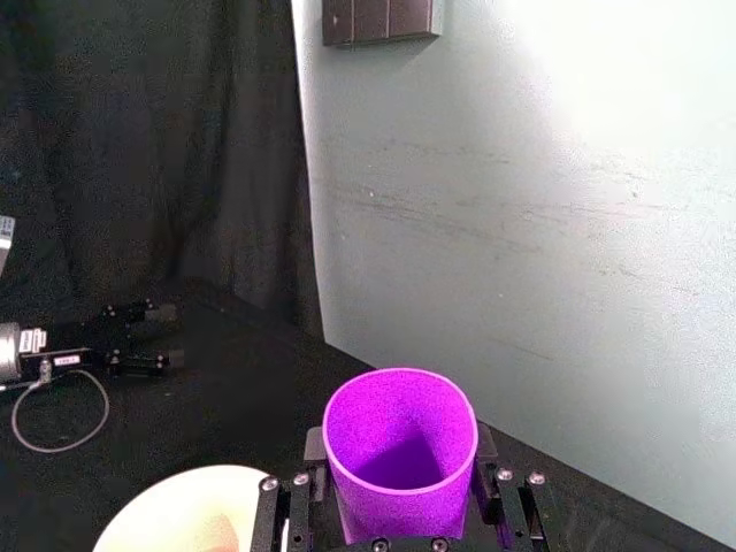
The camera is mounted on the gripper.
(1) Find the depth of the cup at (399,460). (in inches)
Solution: Approx. 6.8 in
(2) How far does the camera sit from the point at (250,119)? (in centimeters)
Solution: Approx. 96.0 cm
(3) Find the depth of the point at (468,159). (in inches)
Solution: Approx. 30.8 in
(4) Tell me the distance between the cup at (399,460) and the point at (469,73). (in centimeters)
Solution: Approx. 72.0 cm
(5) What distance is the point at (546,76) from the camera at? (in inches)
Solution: Approx. 26.2 in
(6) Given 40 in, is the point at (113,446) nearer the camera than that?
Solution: Yes
